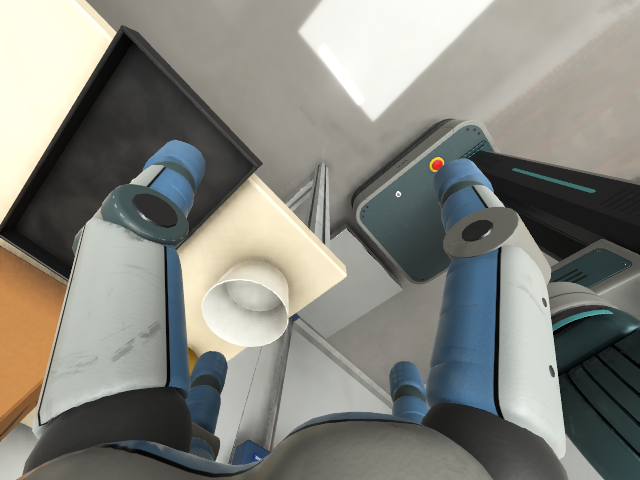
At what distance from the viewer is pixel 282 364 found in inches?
44.53

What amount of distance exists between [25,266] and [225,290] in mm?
268

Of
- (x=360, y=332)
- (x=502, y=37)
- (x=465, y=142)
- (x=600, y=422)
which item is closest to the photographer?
(x=600, y=422)

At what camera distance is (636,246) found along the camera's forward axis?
364mm

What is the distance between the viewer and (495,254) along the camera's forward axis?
0.065 meters

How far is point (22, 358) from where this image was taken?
0.291 m

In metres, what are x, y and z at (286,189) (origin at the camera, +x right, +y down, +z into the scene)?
(-0.151, -0.228, 1.167)

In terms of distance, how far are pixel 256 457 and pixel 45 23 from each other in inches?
39.48

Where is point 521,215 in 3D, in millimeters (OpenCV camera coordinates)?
(493, -60, 633)

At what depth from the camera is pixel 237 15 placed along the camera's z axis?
905 mm

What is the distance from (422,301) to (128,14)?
1.750m

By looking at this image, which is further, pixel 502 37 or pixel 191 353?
pixel 502 37

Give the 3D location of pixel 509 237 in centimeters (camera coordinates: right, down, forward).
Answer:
(4.8, -0.1, 6.6)

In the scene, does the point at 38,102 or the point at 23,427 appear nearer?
the point at 38,102

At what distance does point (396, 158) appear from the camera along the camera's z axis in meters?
1.000

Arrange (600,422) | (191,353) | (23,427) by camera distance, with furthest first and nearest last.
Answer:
(23,427)
(191,353)
(600,422)

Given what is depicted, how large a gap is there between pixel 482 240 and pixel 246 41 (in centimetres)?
116.7

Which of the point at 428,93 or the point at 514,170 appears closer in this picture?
the point at 514,170

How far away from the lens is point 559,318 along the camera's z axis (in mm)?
267

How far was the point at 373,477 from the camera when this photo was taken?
25 millimetres

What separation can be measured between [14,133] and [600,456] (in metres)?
0.620

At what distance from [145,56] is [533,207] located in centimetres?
69.5

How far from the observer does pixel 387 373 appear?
1.670 m
